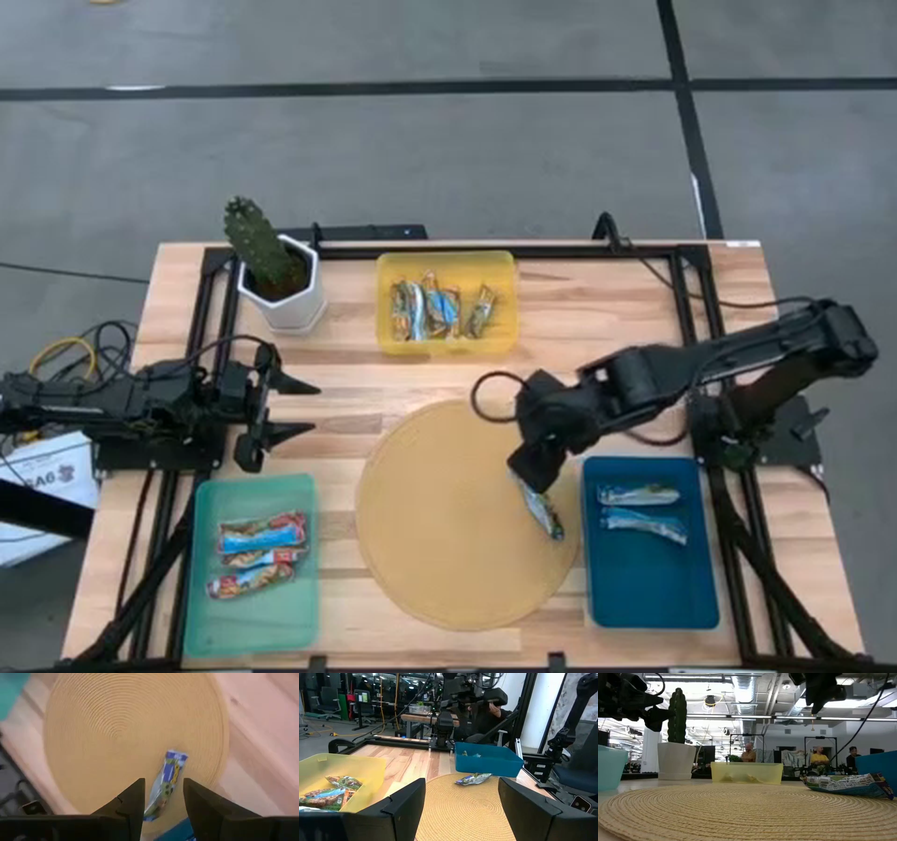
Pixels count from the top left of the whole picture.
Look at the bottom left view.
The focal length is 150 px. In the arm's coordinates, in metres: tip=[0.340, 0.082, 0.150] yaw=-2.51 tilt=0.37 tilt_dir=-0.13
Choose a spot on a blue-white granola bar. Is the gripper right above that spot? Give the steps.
Blue-white granola bar: at (169, 776)
Spot straight below the gripper: (180, 760)
Offset right in the image ≈ -0.016 m
Offset up in the image ≈ -0.024 m
Image right, in the arm's axes = (cos(yaw), sin(yaw)) = (cos(-2.51), sin(-2.51)) = (-0.807, -0.590)
Image up, in the arm's axes = (-sin(yaw), cos(yaw)) = (0.590, -0.807)
Move = offset right × image right + offset up × image up = -0.016 × (-0.807, -0.590) + (-0.024) × (0.590, -0.807) = (-0.001, 0.029) m
Target = tip + move = (0.340, 0.082) + (-0.001, 0.029) = (0.339, 0.111) m
Length of the move = √((-0.001)² + 0.029²) = 0.029 m
Lined up (within 0.02 m)? 0.029 ≥ 0.02, so no
